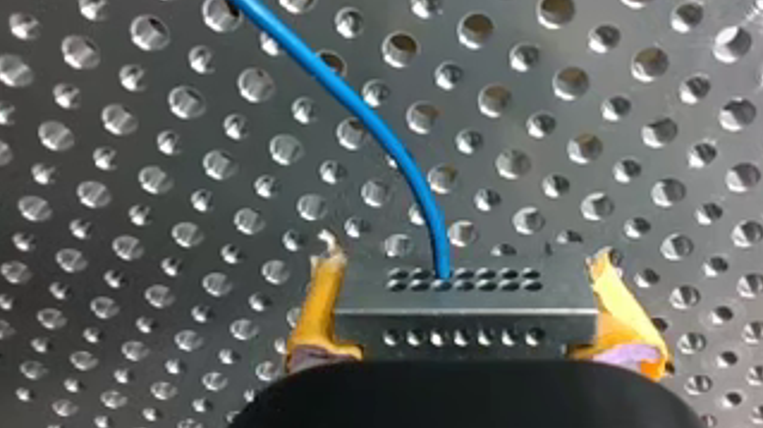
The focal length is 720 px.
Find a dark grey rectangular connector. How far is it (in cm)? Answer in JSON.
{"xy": [510, 312], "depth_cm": 12.0}
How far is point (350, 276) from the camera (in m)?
0.132
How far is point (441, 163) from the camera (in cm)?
20.3
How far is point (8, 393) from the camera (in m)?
0.260
